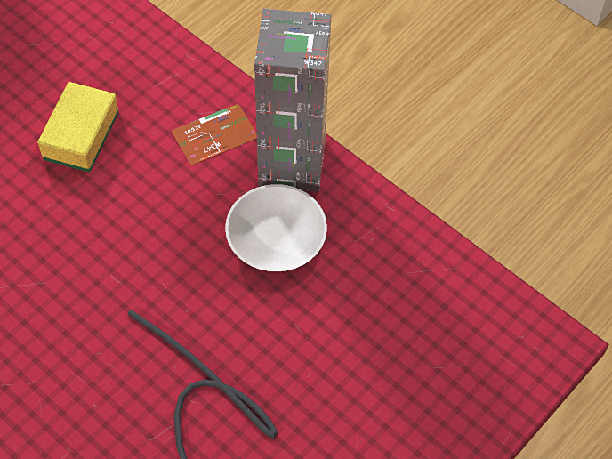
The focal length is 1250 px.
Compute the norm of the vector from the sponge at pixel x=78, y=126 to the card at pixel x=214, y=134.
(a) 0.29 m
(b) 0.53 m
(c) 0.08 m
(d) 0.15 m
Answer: (d) 0.15 m
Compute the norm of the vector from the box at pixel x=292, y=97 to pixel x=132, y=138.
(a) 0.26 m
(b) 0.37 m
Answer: (a) 0.26 m
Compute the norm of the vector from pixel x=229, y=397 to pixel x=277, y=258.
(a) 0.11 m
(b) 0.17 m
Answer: (b) 0.17 m
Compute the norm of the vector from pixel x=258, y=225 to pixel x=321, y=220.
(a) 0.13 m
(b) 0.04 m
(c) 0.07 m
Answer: (c) 0.07 m
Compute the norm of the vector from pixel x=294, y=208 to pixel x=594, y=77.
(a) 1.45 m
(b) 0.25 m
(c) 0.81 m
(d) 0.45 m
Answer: (a) 1.45 m
